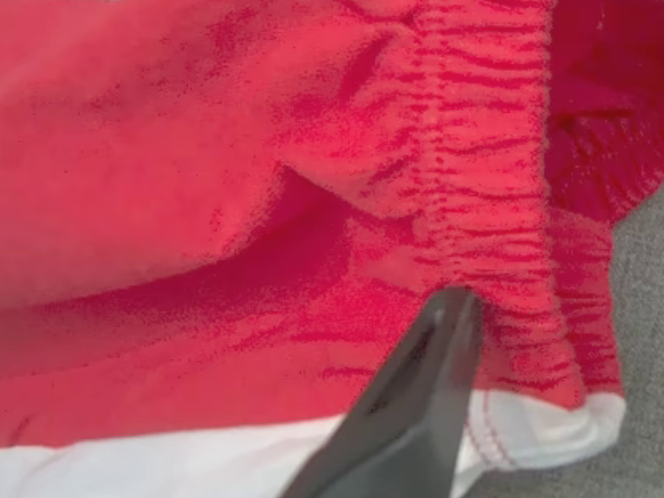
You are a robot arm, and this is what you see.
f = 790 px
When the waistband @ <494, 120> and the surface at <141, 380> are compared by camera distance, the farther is the surface at <141, 380>.
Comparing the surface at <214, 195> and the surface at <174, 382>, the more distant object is the surface at <174, 382>.
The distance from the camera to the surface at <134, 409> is 18.1 cm.
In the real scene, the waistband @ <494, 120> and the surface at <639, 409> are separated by 7.4 cm, point to point.
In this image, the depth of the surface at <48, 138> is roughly 14.8 cm.
